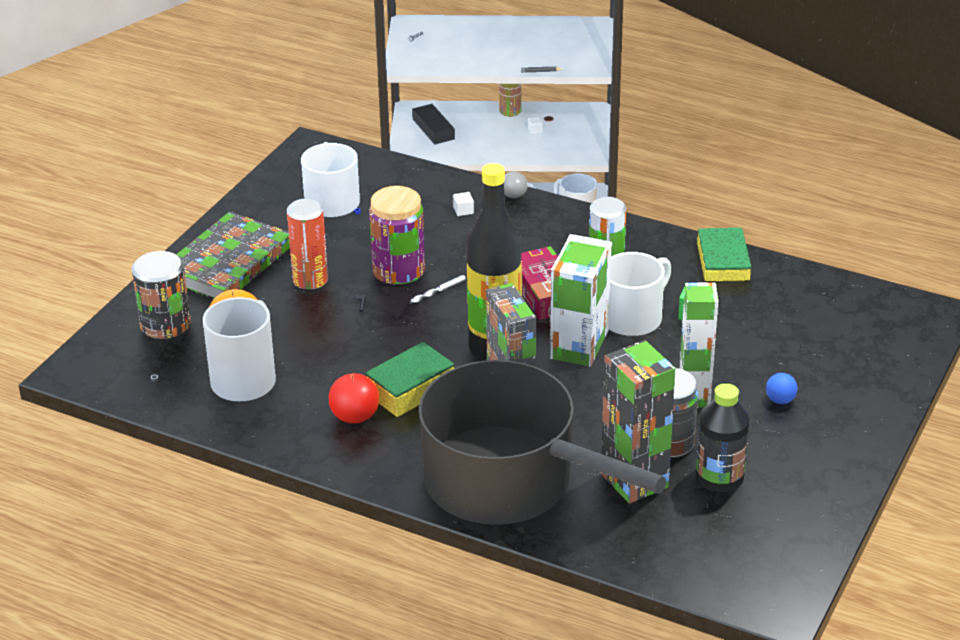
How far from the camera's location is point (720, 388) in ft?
8.250

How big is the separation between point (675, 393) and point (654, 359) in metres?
0.111

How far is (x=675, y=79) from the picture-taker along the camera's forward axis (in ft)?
17.208

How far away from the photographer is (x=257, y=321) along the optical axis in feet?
9.031

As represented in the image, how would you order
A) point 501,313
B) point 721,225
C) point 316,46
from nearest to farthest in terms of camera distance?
point 501,313, point 721,225, point 316,46

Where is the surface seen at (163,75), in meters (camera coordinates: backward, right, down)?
(-5.296, -0.855, -0.661)

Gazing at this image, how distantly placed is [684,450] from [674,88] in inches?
106.96

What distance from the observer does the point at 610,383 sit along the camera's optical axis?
249.3 cm

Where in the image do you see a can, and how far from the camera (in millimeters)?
(307, 244), 2888 millimeters

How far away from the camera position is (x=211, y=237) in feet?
9.898

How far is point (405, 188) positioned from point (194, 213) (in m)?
1.932

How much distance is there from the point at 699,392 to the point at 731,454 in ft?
0.583

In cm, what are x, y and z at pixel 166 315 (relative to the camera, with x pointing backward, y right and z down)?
(-282.1, -45.1, -0.6)

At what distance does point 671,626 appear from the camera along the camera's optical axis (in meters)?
3.641

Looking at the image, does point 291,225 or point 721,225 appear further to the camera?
point 721,225

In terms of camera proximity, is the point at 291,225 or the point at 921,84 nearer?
the point at 291,225

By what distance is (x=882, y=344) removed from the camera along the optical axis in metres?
2.819

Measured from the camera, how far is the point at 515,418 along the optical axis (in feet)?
8.741
